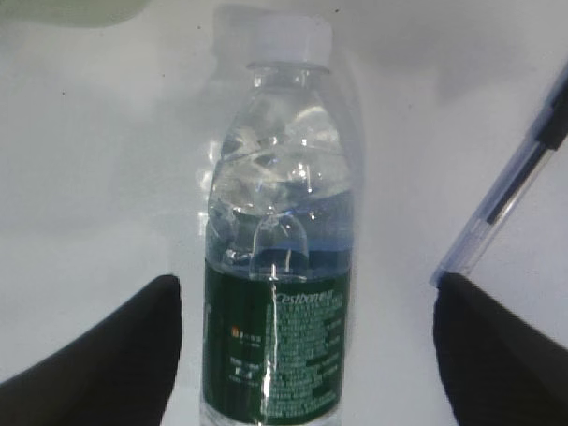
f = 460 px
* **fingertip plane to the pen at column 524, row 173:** 0.102 metres
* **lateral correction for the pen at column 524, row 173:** right
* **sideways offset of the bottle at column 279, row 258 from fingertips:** 0.010 metres left
